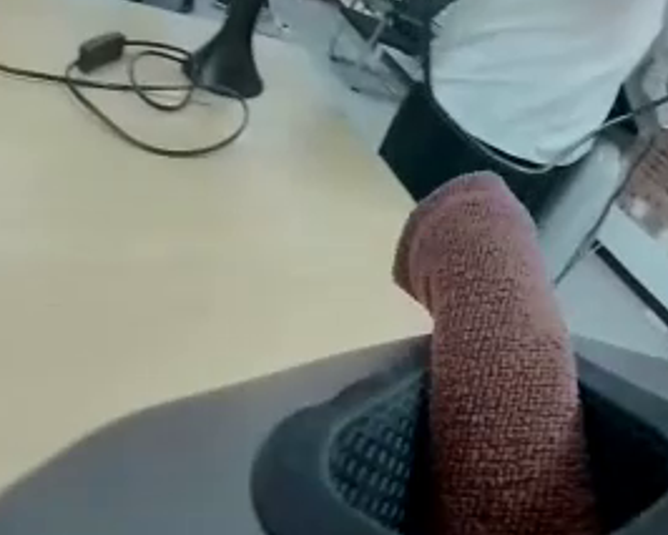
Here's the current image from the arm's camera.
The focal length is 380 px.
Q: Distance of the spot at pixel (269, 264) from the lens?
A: I'd say 296 millimeters.
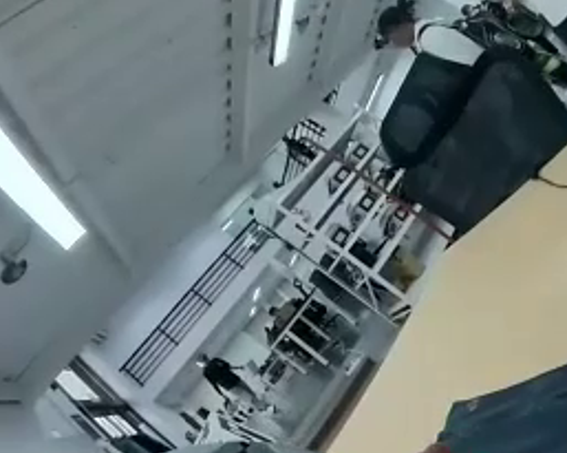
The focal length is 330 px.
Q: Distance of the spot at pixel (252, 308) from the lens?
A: I'd say 3841 millimeters.
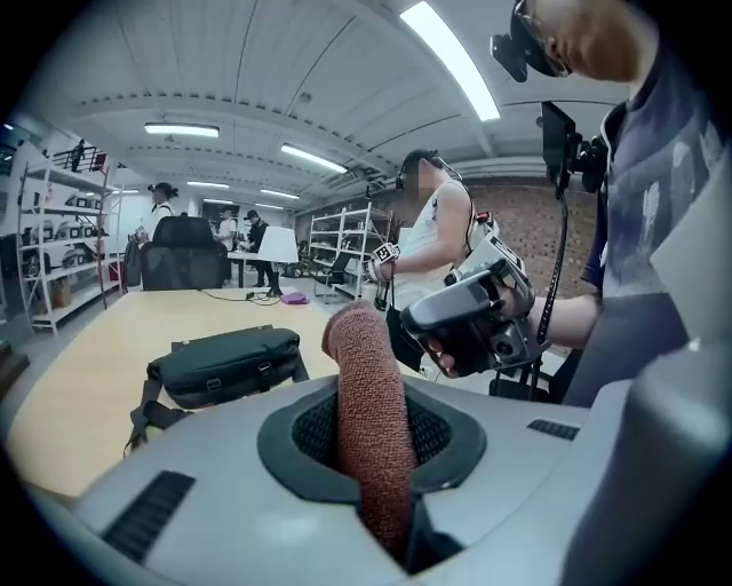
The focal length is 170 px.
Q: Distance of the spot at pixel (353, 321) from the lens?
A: I'd say 105 millimeters.
